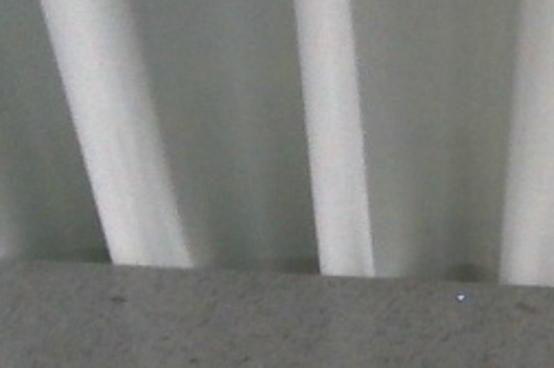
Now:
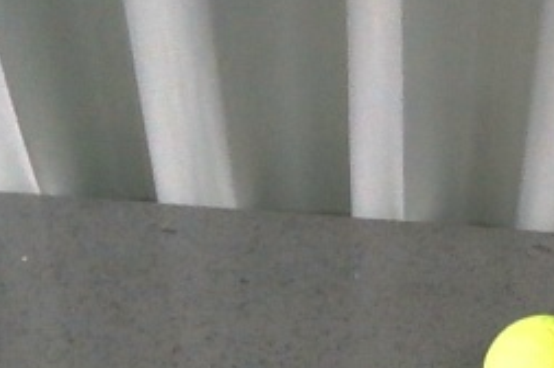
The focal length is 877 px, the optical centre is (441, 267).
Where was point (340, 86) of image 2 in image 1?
[297, 138]
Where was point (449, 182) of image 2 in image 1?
[423, 236]
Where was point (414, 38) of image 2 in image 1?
[374, 88]
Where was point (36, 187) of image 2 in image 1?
out of view
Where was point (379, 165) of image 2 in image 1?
[344, 221]
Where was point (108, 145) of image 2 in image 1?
[53, 202]
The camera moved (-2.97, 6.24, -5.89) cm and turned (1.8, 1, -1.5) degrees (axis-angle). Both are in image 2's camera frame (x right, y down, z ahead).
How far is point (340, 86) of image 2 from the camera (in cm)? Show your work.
Match in image 1: (297, 138)
Lens distortion: small
Without the rotation = (297, 138) rotated by (-1.8, -1, 1.5) degrees = (285, 162)
Disparity in y = 162 - 86 = 76 px
Pixels from centre = 162 - 267 = -105 px
Depth = (focal length * move down - pixels from centre * move ahead) / disparity = (877 * 6.24 - (-105) * (-5.89)) / 76 = (5472.48 - 618.45) / 76 = 4854.03 / 76 = 63.9 cm
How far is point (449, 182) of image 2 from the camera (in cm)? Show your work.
Match in image 1: (423, 236)
Lens distortion: small
Without the rotation = (423, 236) rotated by (-1.8, -1, 1.5) degrees = (408, 263)
Disparity in y = 263 - 182 = 81 px
Pixels from centre = 263 - 267 = -4 px
Depth = (focal length * move down - pixels from centre * move ahead) / disparity = (877 * 6.24 - (-4) * (-5.89)) / 81 = (5472.48 - 23.56) / 81 = 5448.92 / 81 = 67.3 cm
